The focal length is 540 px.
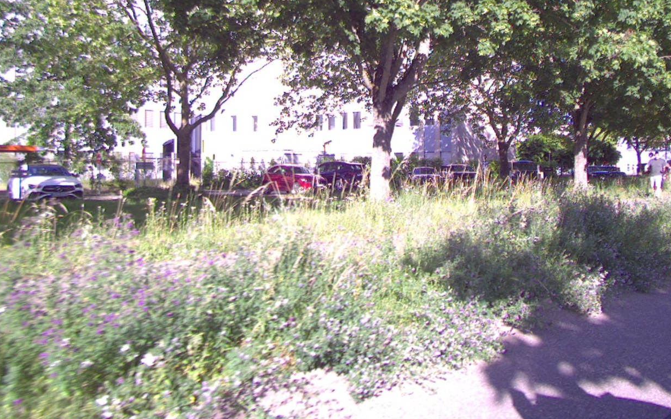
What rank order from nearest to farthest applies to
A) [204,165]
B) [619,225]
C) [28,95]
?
[619,225] < [28,95] < [204,165]

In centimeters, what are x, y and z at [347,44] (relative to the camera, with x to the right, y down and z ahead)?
(26, -347, 1158)

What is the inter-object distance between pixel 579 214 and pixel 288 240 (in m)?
4.36

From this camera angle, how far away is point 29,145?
1105 inches

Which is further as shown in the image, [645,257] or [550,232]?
[645,257]

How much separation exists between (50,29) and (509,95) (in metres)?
28.1

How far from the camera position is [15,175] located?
17.0 m

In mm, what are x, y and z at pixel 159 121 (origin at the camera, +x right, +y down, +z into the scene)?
(-19016, -9221, 58298)

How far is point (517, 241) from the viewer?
20.5 ft

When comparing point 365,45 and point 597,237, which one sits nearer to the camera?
point 597,237

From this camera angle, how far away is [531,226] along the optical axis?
6366 mm

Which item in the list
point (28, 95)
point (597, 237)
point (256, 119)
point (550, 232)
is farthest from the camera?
point (256, 119)

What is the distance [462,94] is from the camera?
39.8 meters

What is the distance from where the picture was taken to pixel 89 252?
694cm

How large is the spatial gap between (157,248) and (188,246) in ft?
1.41

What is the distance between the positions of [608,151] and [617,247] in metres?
65.3

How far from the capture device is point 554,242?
6631 mm

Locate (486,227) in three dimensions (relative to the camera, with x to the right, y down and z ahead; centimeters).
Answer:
(153, 17, 551)

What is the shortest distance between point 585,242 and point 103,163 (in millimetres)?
30268

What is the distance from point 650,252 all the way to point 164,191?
1718 centimetres

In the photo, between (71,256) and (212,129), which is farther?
(212,129)

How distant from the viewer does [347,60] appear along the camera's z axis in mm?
20079

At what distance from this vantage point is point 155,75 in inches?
861
